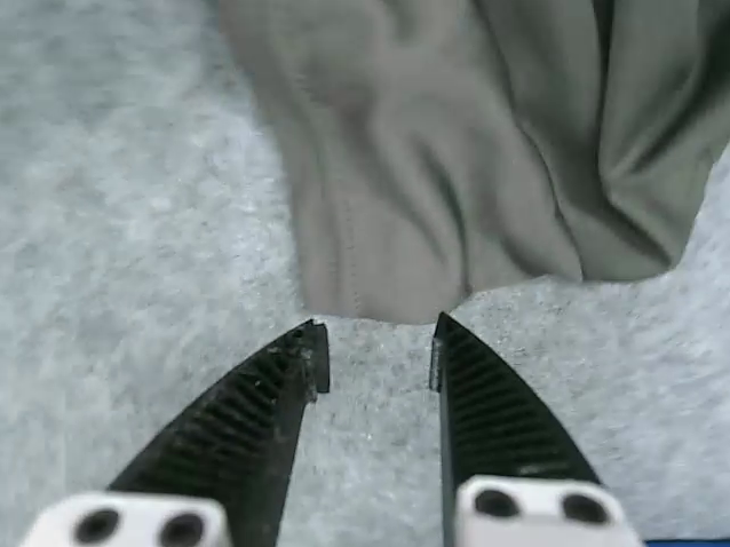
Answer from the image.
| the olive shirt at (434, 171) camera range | 5.9 inches |
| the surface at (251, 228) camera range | 6.2 inches |
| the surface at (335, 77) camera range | 5.4 inches |
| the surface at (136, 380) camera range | 7.0 inches |
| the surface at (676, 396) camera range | 7.7 inches |
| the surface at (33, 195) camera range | 5.9 inches |
